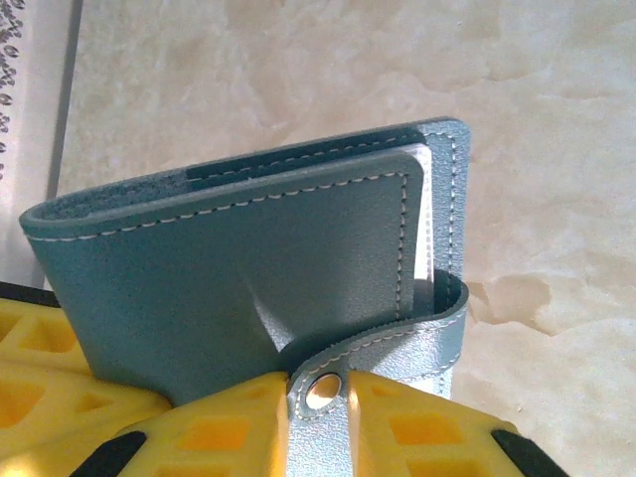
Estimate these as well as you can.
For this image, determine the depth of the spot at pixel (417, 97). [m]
0.229 m

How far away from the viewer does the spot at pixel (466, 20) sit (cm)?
21.6 cm

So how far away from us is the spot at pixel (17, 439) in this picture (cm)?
6.5 cm

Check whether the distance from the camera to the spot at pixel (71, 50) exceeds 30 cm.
Yes

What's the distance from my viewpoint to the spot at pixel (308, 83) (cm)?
27.4 cm

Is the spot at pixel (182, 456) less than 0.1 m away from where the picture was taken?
Yes

